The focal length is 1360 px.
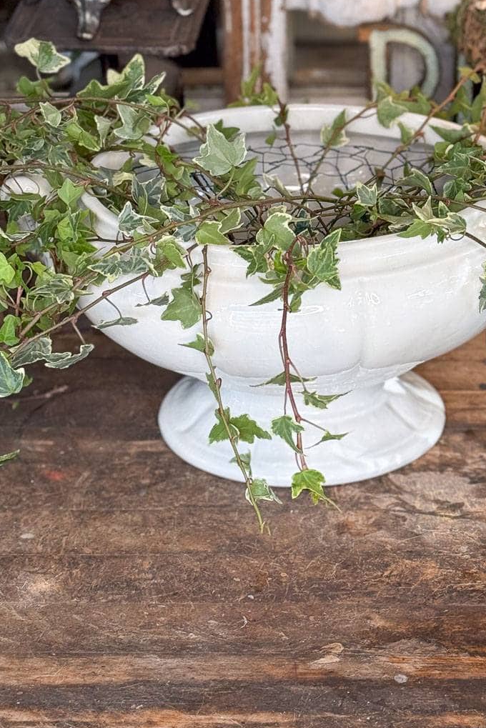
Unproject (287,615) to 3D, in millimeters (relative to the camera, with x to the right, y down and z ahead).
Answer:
(27, 153, 831)

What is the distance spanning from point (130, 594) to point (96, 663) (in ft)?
0.20

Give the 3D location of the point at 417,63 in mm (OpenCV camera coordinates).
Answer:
(183, -315, 1402)

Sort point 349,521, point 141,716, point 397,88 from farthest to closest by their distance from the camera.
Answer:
point 397,88, point 349,521, point 141,716

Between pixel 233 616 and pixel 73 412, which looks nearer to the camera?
pixel 233 616

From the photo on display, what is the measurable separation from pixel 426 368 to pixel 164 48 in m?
0.34

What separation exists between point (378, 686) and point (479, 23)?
0.65 meters

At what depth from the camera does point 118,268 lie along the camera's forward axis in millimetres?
782

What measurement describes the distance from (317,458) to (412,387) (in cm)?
11

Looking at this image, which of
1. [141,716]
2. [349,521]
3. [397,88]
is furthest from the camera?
[397,88]

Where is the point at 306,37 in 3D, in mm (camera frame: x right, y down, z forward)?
(70, -357, 1469)

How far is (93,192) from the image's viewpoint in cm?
88

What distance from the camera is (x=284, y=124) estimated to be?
0.98 metres

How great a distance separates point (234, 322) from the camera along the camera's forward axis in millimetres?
823

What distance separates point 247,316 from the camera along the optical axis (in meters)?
0.82

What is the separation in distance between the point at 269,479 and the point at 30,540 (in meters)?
0.16

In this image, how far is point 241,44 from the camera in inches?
55.9

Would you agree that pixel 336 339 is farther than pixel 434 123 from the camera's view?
No

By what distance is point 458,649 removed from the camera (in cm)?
80

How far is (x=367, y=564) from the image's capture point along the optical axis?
868 mm

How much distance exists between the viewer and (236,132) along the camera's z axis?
0.93 metres

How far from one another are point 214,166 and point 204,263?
0.06 meters

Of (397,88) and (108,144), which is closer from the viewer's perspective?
(108,144)
